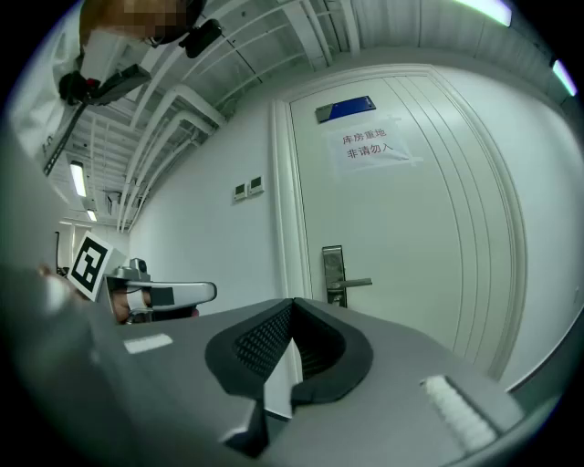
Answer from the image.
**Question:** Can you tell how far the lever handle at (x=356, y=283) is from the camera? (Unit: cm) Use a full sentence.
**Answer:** The estimated depth of the lever handle at (x=356, y=283) from the camera is 39.2cm.

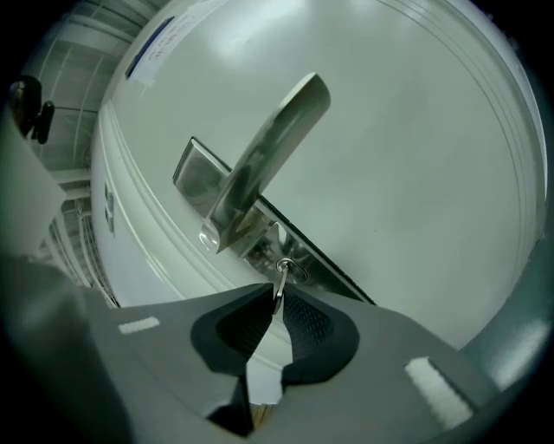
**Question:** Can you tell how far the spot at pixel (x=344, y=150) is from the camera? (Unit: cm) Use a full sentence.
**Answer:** The estimated depth of the spot at pixel (x=344, y=150) from the camera is 10.0cm.

